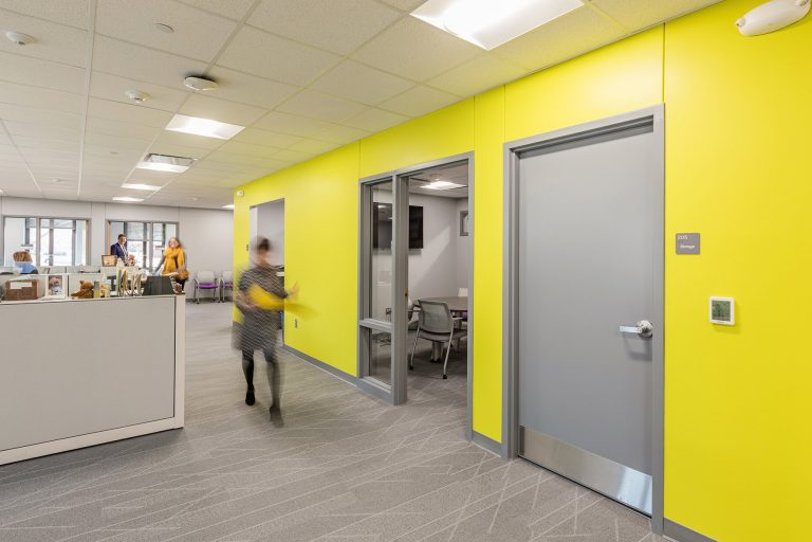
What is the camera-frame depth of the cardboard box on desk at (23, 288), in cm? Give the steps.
Edges: (3, 290), (38, 290)
Real size parallel to the image plane ~ 27.5 cm
Size in pixels = 38 - 3 = 35 px
Focal length ~ 430 px
Distance from the camera = focal length * real size / size in pixels = 430 * 27.5 / 35 = 337.9 cm
